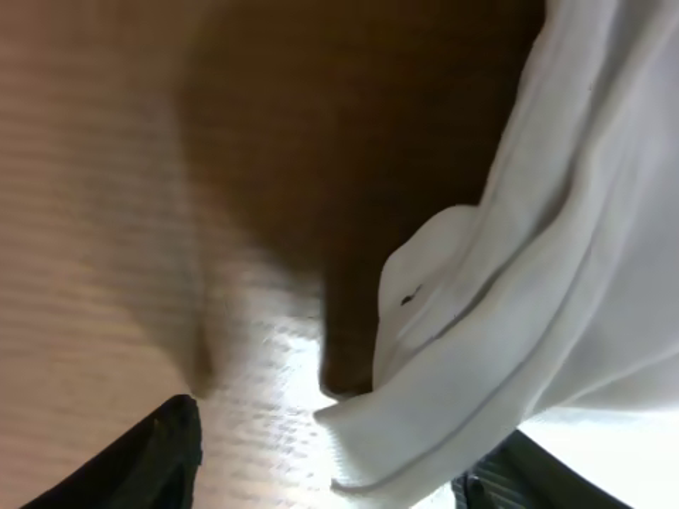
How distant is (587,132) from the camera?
6.8 cm

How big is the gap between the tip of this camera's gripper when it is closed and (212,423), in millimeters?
26

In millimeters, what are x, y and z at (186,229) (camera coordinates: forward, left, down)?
(84, 28, -5)

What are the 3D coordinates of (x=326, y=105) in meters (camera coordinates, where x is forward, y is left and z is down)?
(0.073, 0.002, -0.024)

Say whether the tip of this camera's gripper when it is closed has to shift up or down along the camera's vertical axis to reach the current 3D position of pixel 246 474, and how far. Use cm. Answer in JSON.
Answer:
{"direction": "down", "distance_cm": 1.9}

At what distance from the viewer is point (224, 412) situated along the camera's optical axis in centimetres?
10.2

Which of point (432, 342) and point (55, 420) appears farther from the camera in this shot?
point (55, 420)

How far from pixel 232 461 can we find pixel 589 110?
10.2 centimetres

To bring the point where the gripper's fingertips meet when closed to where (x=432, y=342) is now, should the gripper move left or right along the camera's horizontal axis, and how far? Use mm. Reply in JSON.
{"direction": "right", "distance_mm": 19}

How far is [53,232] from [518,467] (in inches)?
3.51

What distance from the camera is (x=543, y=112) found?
0.067 m

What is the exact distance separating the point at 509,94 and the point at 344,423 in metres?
0.063

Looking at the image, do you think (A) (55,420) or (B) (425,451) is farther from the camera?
(A) (55,420)

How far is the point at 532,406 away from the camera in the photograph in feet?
0.260

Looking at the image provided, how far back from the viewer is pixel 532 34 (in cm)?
6.7

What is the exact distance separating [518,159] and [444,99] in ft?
0.047

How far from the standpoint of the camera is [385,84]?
7.1 cm

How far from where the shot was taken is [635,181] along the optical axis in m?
0.071

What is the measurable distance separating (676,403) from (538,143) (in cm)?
5.8

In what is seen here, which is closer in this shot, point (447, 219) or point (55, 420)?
point (447, 219)

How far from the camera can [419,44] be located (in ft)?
0.226

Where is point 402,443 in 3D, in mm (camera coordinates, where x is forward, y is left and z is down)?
(82, -11, 34)

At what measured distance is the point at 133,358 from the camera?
9.7 cm

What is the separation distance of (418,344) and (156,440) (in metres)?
0.045

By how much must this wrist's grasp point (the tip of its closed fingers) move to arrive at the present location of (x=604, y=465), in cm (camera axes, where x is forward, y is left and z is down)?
(0.4, -6.1, 1.1)
